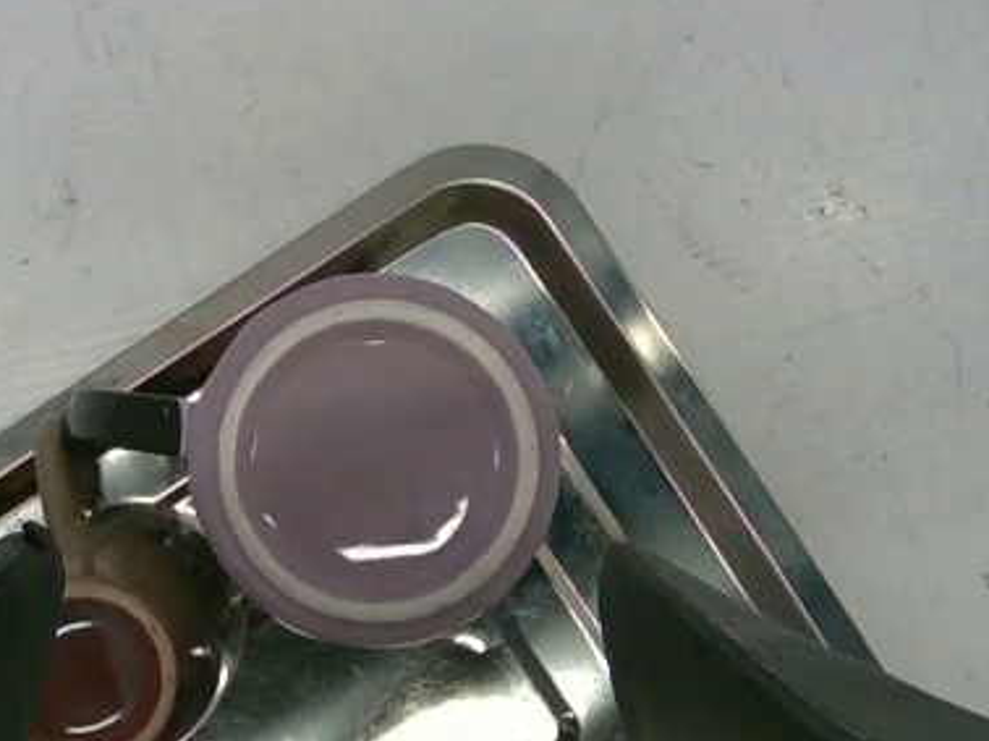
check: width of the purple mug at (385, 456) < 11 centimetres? yes
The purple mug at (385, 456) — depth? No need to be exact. 22 centimetres
